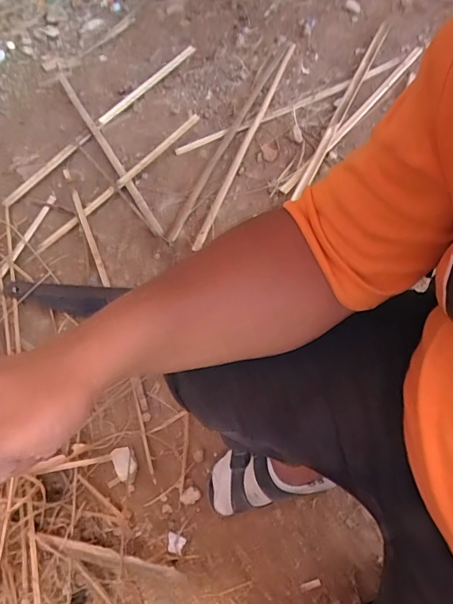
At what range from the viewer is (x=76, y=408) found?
0.260 m

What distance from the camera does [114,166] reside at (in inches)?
43.76

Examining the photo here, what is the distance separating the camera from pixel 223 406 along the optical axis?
413 mm

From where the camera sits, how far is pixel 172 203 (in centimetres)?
104.5

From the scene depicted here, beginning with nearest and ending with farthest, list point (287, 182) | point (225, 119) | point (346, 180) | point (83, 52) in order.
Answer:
point (346, 180) → point (287, 182) → point (225, 119) → point (83, 52)

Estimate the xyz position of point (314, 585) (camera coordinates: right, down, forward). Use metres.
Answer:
(0.137, 0.442, 0.694)

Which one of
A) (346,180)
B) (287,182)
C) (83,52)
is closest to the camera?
(346,180)

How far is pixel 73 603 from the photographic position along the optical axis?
2.320ft

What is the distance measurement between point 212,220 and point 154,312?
0.729m

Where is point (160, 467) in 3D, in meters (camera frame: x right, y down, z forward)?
(-0.119, 0.298, 0.800)

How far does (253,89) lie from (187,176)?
34.1 cm

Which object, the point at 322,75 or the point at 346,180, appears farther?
the point at 322,75

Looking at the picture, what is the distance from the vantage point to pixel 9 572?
0.690 metres

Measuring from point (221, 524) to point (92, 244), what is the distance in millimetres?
655

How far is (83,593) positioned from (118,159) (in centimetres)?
92.8

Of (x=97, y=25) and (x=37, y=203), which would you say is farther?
(x=97, y=25)

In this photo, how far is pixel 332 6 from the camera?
1320mm

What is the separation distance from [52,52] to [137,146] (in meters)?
0.659

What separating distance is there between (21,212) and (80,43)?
739mm

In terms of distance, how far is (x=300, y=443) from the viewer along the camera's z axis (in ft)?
1.380

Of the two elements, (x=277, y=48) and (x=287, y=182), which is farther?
(x=277, y=48)

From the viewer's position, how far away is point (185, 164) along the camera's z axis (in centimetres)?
110.6

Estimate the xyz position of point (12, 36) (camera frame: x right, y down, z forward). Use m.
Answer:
(-0.770, -0.953, 1.598)
